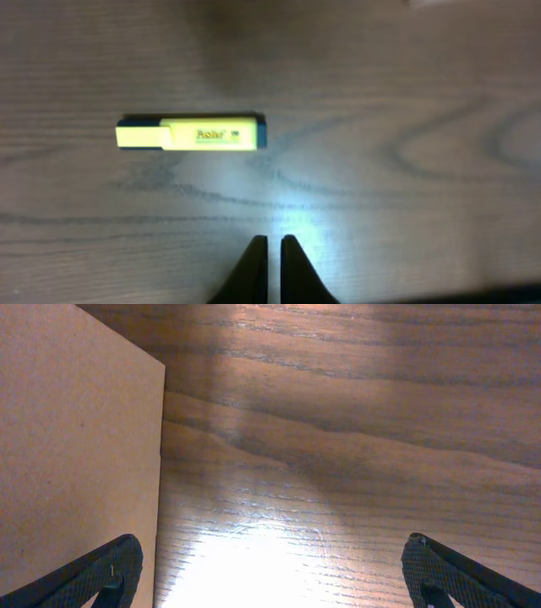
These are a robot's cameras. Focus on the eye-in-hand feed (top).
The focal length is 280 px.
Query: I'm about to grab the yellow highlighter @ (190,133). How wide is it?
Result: Maybe 3 cm.
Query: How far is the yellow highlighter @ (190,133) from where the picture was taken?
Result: That's 21 cm.
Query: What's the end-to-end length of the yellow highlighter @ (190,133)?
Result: close to 12 cm
